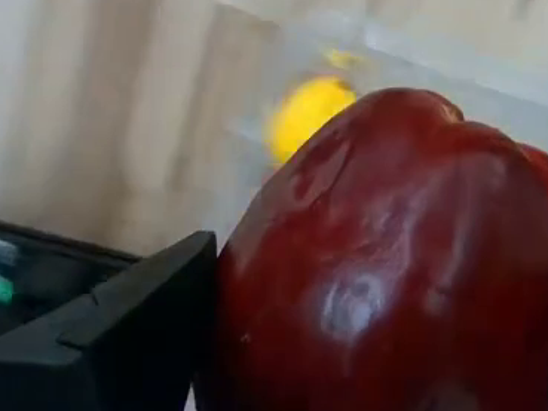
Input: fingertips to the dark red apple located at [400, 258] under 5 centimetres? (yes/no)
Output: Yes.
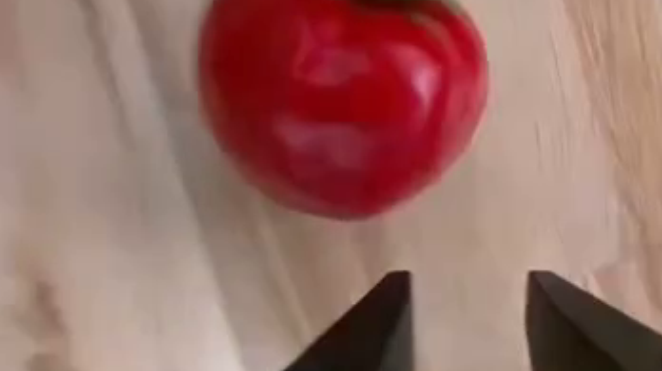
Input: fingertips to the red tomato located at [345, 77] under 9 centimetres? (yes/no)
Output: Yes.
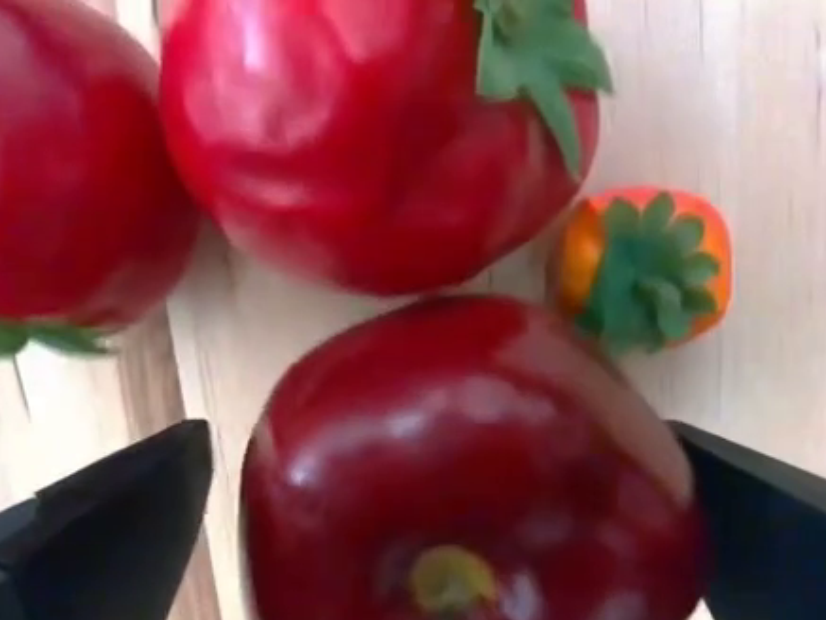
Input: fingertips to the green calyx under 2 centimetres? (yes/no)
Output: No.
